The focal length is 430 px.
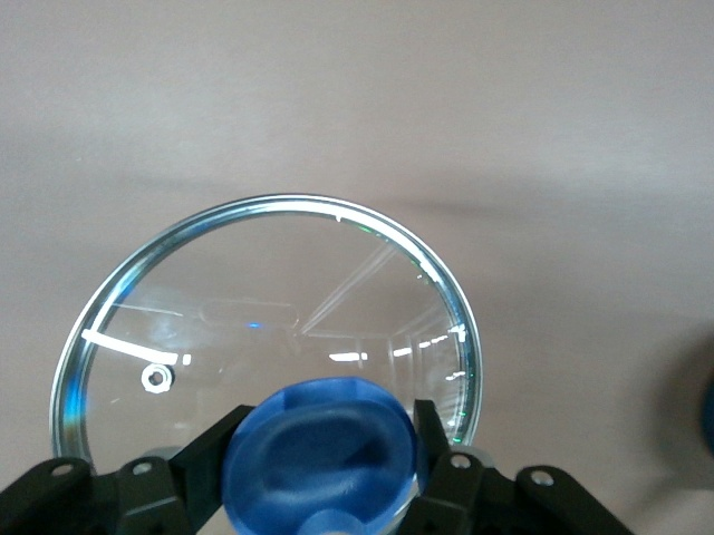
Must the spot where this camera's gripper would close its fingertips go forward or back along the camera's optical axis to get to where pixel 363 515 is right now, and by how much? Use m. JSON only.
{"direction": "back", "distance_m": 0.024}

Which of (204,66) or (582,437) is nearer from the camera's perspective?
(204,66)

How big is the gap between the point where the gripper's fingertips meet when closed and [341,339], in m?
0.207

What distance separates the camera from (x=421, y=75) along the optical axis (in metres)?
0.330

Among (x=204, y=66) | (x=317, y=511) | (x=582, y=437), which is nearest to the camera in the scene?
(x=317, y=511)

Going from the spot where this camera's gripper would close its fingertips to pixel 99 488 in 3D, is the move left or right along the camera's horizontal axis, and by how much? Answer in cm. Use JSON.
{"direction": "left", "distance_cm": 5.2}

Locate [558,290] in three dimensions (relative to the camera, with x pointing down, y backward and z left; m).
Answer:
(0.016, -0.372, -0.171)

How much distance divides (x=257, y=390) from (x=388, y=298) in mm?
138

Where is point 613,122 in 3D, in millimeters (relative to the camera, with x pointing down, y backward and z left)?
(-118, -337, -199)

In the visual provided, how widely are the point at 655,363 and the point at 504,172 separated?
8.91 inches

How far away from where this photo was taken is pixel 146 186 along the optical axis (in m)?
0.353

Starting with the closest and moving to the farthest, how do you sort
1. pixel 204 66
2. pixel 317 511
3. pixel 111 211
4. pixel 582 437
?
pixel 317 511 → pixel 204 66 → pixel 111 211 → pixel 582 437

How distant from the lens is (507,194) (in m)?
0.352

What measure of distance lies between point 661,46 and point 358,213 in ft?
0.991

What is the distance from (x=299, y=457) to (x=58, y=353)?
0.361 m

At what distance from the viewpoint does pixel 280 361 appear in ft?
1.221

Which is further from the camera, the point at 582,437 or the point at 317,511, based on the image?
the point at 582,437

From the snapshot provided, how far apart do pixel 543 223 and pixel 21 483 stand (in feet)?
1.173

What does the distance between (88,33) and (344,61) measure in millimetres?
195

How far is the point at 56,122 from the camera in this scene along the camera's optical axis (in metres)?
0.340

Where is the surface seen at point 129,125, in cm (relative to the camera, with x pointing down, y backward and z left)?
(-11.7, -34.1, 18.3)

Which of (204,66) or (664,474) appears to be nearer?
(204,66)

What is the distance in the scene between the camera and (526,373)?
0.391m

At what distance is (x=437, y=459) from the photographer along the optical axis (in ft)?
0.388

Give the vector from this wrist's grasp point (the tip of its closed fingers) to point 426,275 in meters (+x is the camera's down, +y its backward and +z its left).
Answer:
(-0.061, -0.038, -0.041)

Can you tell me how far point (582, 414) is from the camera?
0.401 meters

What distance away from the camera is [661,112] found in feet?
1.100
